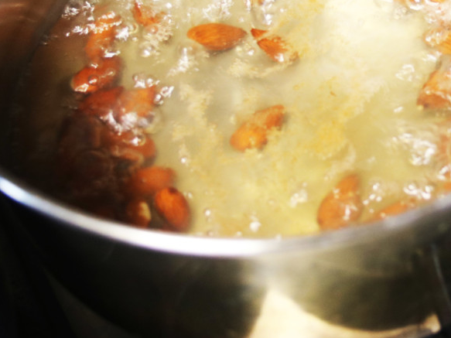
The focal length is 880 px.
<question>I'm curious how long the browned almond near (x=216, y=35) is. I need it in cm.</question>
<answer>2.2</answer>
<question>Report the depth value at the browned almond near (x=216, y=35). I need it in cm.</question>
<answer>33.2</answer>
